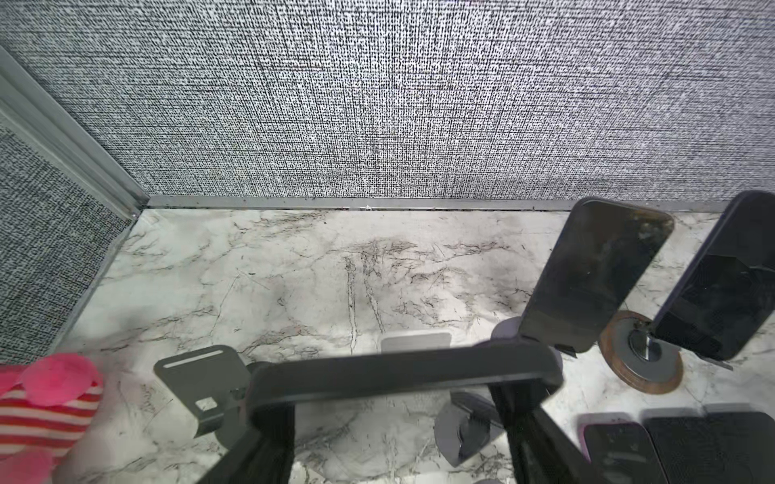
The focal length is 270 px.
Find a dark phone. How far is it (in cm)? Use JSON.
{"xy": [612, 239], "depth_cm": 21.8}
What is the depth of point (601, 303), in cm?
24.5
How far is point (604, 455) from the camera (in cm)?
27.7
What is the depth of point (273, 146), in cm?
41.3
